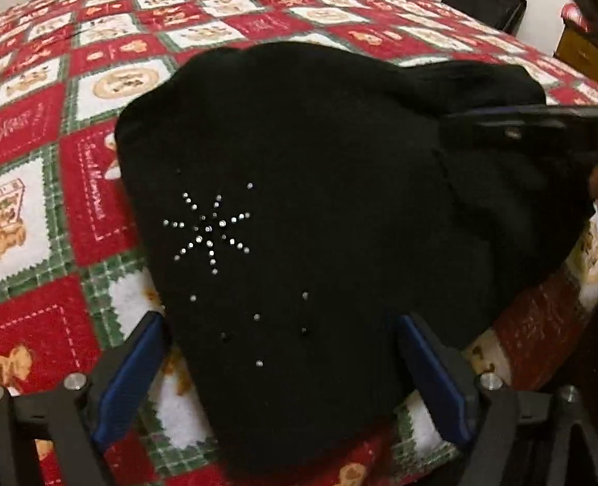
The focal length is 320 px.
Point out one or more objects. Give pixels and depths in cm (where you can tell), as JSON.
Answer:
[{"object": "little rhinestone starburst", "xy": [209, 228], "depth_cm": 10.6}, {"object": "red-and-white patchwork quilt", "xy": [8, 165]}]

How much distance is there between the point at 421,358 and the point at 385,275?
1.37 inches

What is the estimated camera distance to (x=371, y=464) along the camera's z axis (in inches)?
4.25

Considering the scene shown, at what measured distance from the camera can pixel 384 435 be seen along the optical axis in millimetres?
112

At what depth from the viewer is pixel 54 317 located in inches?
4.02

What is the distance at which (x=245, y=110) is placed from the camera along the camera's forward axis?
118 millimetres

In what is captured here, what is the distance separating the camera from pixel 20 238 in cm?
11.2

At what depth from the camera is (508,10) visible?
4.383ft

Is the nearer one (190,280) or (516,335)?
(190,280)

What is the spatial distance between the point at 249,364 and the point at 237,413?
0.017 m

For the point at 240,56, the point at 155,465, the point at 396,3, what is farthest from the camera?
the point at 396,3

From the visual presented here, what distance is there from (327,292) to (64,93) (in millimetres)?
242

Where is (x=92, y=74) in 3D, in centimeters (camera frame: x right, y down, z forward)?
(-17.2, -14.1, 19.7)

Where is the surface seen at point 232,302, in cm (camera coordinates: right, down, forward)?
(-2.1, 1.9, 9.7)

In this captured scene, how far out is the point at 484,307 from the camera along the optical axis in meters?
0.123

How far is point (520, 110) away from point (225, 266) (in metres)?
0.139

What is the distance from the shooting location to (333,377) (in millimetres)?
94

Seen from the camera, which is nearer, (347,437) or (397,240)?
(347,437)
